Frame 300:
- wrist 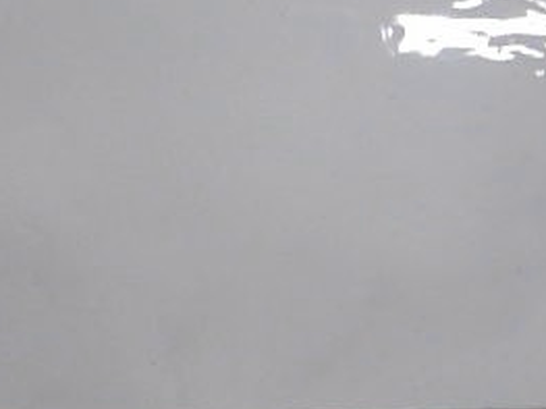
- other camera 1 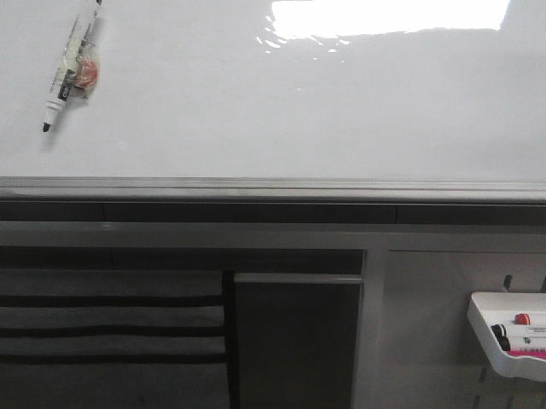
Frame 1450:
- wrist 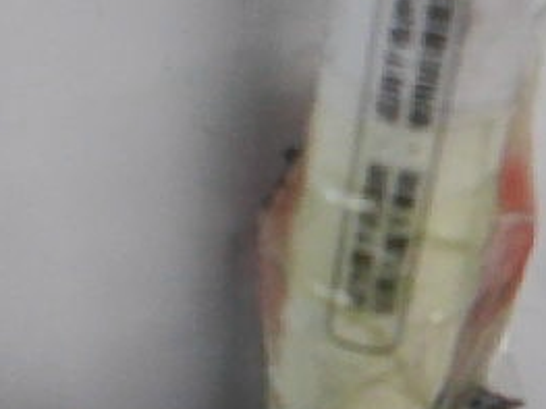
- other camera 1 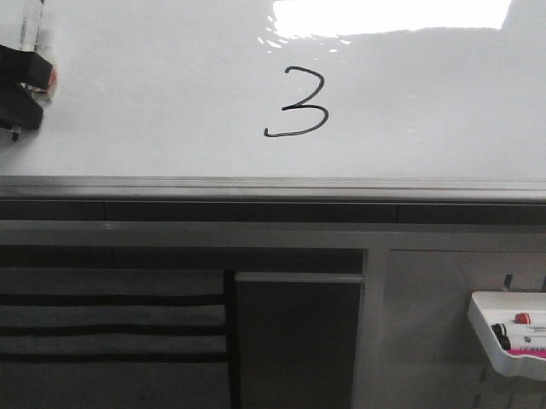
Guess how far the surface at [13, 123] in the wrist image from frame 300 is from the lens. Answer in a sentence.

It's roughly 29.0 cm from the lens.

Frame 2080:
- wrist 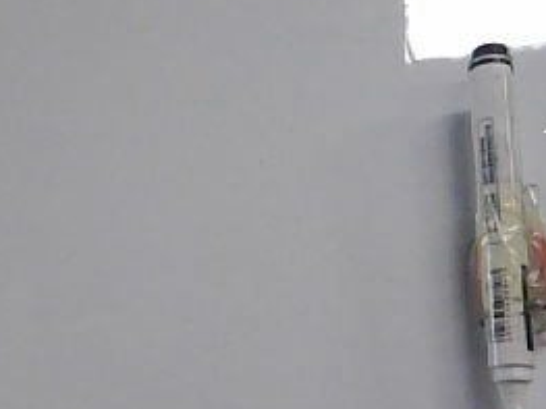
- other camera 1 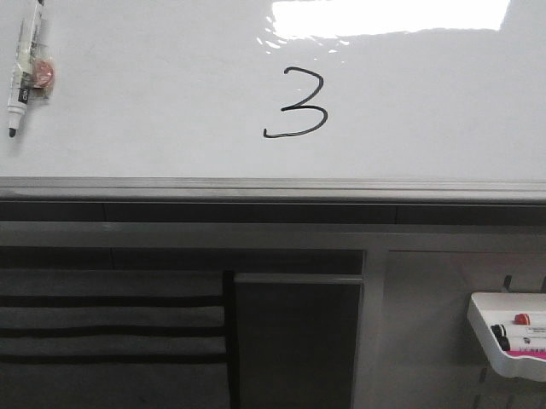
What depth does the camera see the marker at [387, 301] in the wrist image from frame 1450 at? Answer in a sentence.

I'd say 7.4 cm.

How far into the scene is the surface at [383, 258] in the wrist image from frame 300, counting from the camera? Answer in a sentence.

I'd estimate 29.4 cm.

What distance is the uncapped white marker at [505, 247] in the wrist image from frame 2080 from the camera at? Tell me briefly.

About 32.5 cm.

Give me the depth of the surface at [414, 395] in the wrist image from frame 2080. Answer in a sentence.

The depth is 33.0 cm.

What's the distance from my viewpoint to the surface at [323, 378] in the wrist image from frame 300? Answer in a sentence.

Its depth is about 30.1 cm.

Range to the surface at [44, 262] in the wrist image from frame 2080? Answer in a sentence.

That's 35.4 cm.

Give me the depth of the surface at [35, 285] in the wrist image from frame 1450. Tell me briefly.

Somewhere near 10.1 cm.

